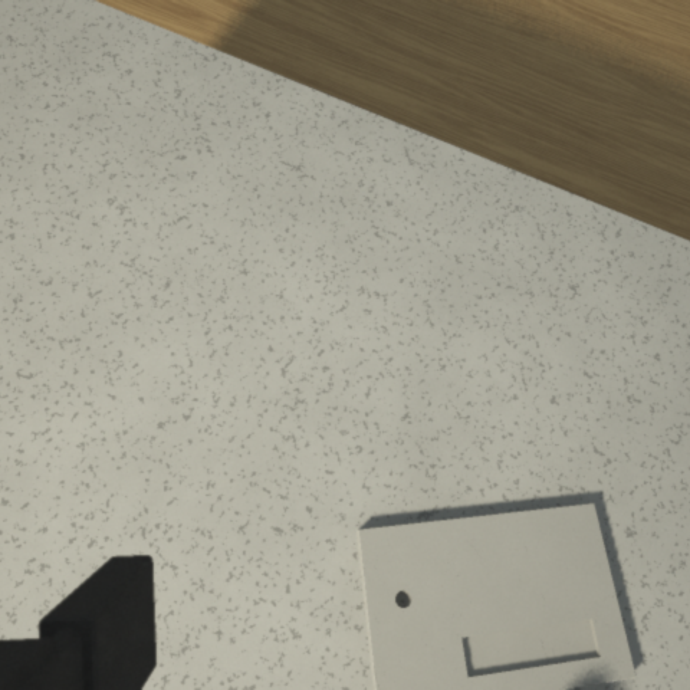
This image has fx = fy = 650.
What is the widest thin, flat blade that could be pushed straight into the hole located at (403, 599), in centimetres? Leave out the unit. 0.9
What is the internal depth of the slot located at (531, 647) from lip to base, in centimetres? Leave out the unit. 0.4
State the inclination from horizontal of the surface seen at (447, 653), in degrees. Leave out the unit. 0
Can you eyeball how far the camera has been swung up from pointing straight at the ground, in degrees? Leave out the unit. 23
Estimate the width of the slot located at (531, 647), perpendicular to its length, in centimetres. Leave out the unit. 1.9
